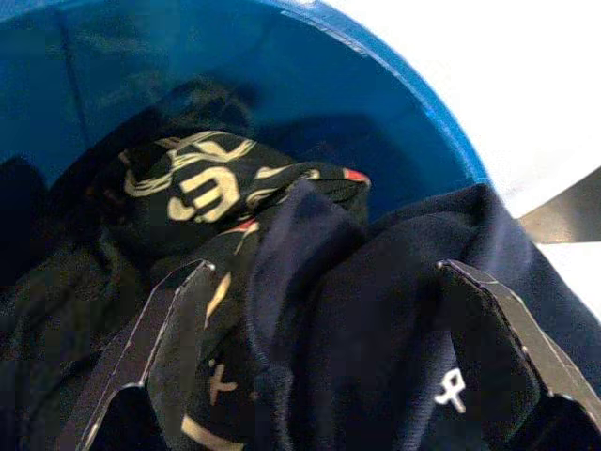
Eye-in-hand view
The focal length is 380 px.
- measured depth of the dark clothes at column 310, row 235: 15.5 cm
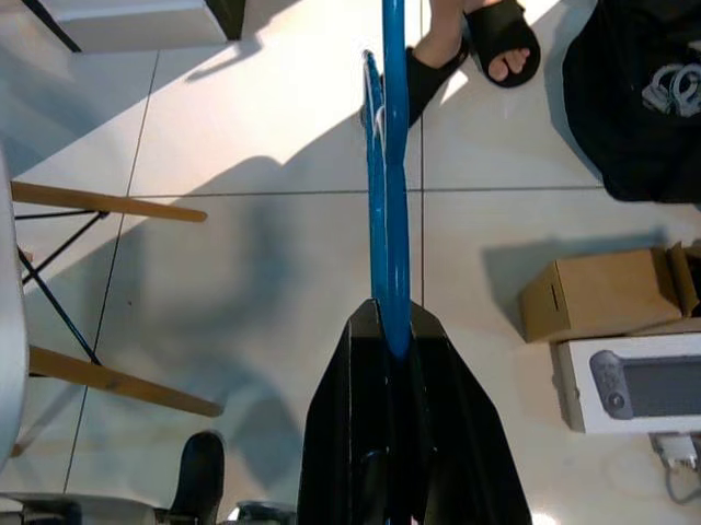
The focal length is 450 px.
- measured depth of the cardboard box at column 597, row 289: 49.1 cm
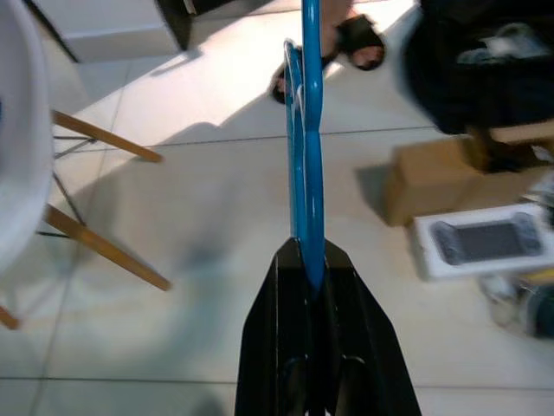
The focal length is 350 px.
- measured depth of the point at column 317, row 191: 7.5 cm
